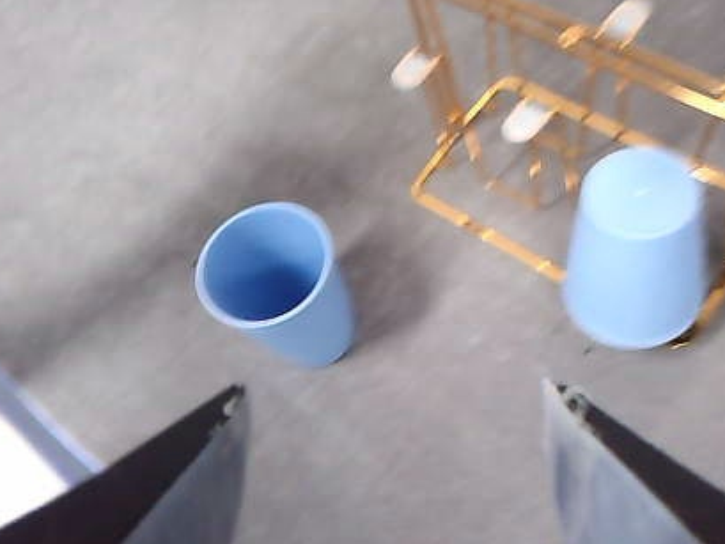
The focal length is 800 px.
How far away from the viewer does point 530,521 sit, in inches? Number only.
18.8

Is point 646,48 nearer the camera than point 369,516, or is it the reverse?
point 369,516

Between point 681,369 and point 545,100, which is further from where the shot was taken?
point 545,100

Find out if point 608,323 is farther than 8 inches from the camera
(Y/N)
Y

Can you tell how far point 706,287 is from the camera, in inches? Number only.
20.3

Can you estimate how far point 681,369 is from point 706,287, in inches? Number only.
2.4

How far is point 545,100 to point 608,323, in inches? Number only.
8.9

